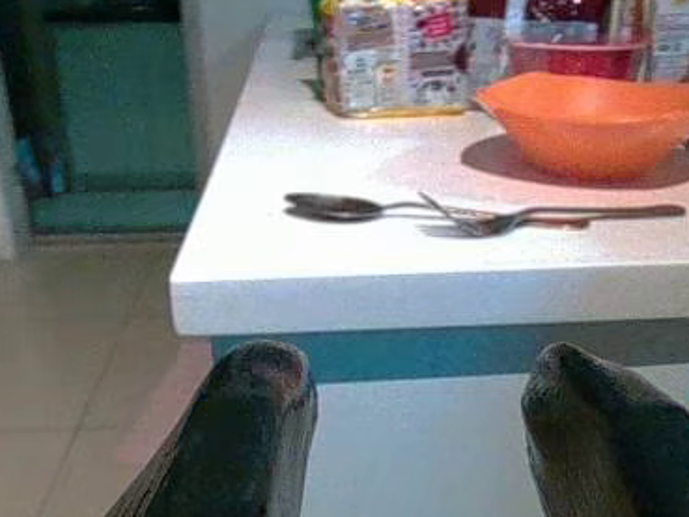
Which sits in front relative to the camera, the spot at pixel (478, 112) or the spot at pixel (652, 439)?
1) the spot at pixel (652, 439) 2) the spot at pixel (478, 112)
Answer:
1)
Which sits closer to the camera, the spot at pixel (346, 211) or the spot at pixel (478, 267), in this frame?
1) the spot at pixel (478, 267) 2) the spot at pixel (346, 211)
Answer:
1)
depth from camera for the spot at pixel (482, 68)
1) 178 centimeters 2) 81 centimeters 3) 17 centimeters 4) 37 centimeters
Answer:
2)
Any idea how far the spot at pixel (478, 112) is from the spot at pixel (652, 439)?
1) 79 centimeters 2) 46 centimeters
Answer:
1)
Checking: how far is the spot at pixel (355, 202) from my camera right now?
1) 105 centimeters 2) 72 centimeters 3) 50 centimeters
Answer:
3)
